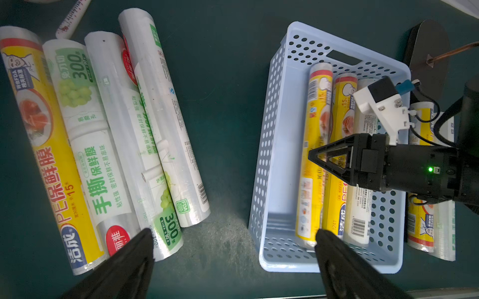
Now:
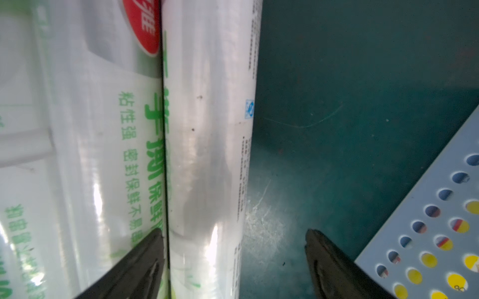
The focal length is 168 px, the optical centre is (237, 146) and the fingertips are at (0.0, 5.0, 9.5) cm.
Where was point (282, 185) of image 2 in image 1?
[205, 126]
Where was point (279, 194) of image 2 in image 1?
[206, 131]
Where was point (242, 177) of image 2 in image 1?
[177, 113]
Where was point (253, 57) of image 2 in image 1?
[166, 74]
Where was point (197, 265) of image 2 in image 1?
[170, 150]
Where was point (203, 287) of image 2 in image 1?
[176, 158]
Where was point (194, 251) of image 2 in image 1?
[167, 144]
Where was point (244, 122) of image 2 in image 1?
[170, 94]
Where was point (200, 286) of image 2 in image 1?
[174, 158]
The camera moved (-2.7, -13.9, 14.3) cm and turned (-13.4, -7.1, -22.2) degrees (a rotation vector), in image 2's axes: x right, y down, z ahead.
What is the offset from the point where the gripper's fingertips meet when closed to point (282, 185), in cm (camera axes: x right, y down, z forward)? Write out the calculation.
Same point in image 1: (205, 126)
Lens distortion: small
With the camera's turn undone = (205, 126) rotated by (13.4, 7.1, 22.2) degrees = (243, 78)
Shift in y = 78 − 185 = -107 px
Pixels from centre = 78 − 146 = -68 px
Depth = (focal length × move down − pixels from centre × move ahead) / shift = (168 × (-13.9) − (-68) × 14.3) / (-107) = (-2335.2 − (-972.4)) / (-107) = -1362.8 / (-107) = 12.7 cm
Right of the camera ≈ 3.4 cm
Down from the camera ≈ 2.8 cm
From the fingertips = (right, down, depth) − fingertips = (3.4, 2.8, 12.7) − (0.0, 5.0, 9.5) = (3.4, -2.2, 3.2) cm
If I closed now, would that point be between the fingertips? no
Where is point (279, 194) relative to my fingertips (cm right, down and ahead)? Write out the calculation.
Same point in image 1: (206, 131)
Lens distortion: small
With the camera's turn undone = (206, 131) rotated by (13.4, 7.1, 22.2) degrees = (242, 84)
Shift in y = 84 − 194 = -110 px
Pixels from centre = 84 − 146 = -62 px
Depth = (focal length × move down − pixels from centre × move ahead) / shift = (168 × (-13.9) − (-62) × 14.3) / (-110) = (-2335.2 − (-886.6)) / (-110) = -1448.6 / (-110) = 13.2 cm
Right of the camera ≈ 3.3 cm
Down from the camera ≈ 3.5 cm
From the fingertips = (right, down, depth) − fingertips = (3.3, 3.5, 13.2) − (0.0, 5.0, 9.5) = (3.3, -1.5, 3.7) cm
If I closed now, would that point be between the fingertips? no
